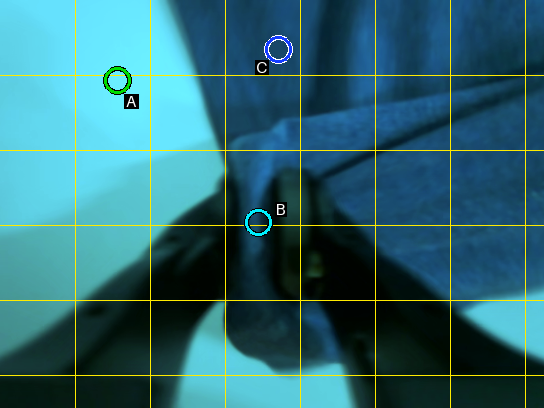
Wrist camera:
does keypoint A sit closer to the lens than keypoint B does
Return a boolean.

False

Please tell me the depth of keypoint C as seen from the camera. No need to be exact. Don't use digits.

Fifteen centimetres.

